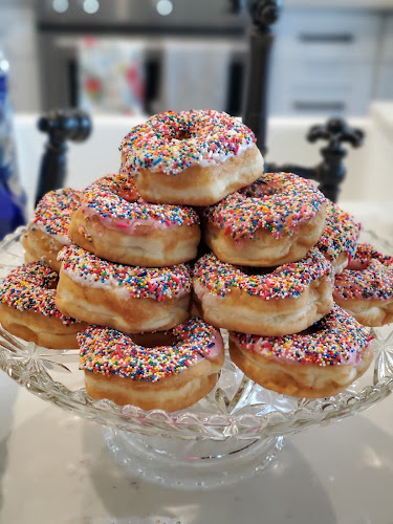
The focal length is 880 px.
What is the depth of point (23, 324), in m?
0.624
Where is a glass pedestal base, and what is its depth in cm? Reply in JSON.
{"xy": [191, 458], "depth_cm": 64.6}
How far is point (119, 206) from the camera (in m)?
0.598
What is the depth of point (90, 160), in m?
1.081
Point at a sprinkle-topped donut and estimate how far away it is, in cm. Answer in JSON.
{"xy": [191, 156], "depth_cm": 59.2}
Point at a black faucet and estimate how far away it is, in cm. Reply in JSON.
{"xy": [59, 146], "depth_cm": 80.9}
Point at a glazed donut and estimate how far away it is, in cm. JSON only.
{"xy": [152, 365], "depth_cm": 56.6}
